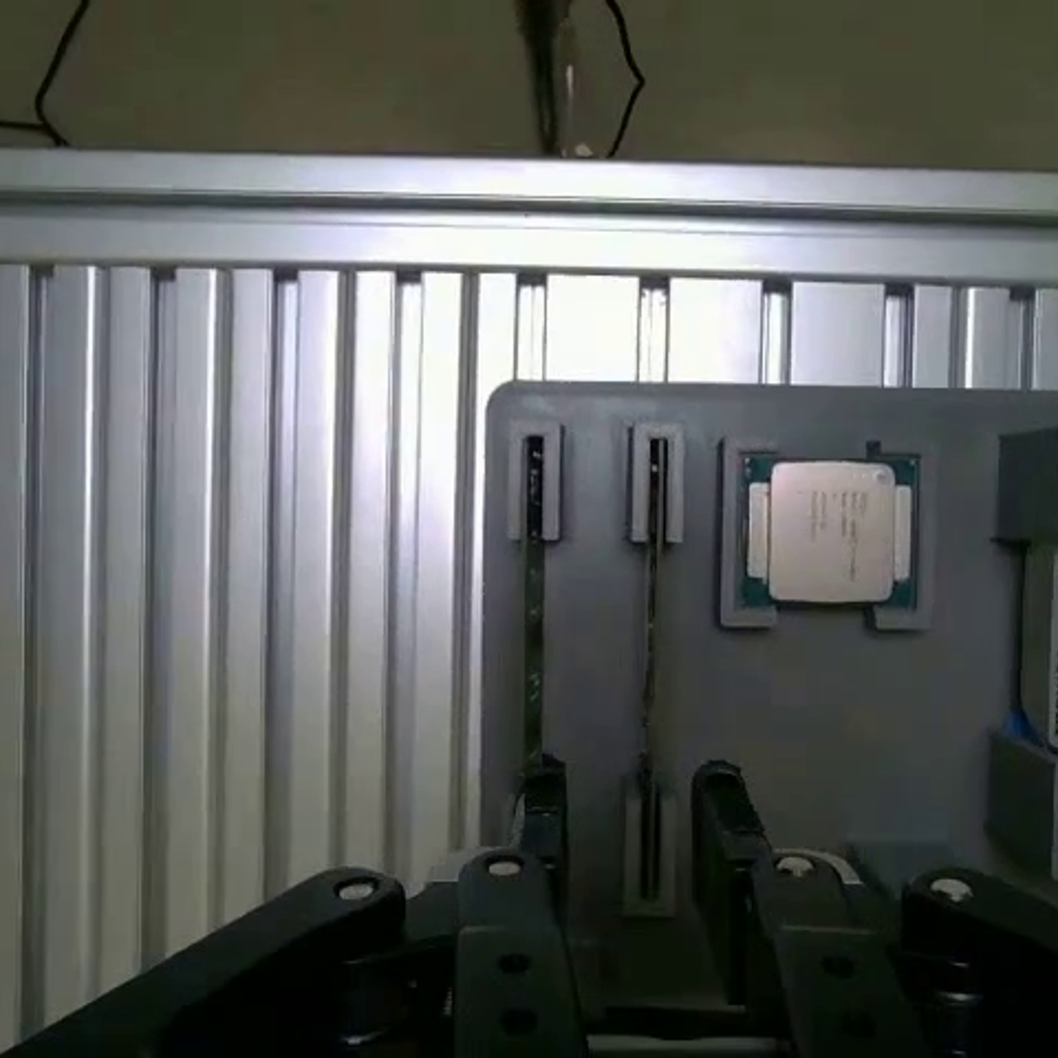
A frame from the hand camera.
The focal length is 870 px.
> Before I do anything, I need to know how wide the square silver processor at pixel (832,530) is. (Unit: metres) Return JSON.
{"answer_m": 0.038}
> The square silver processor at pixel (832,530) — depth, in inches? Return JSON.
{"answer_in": 10.2}
